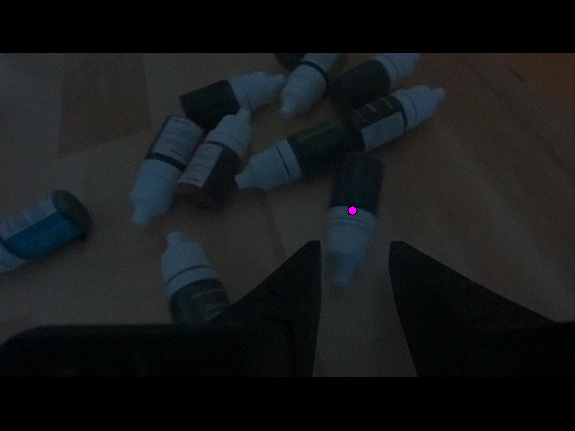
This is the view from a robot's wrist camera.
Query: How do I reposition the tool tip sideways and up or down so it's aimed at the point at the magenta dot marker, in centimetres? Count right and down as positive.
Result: -0.1, -1.1
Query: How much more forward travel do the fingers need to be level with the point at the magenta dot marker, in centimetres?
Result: 1.0
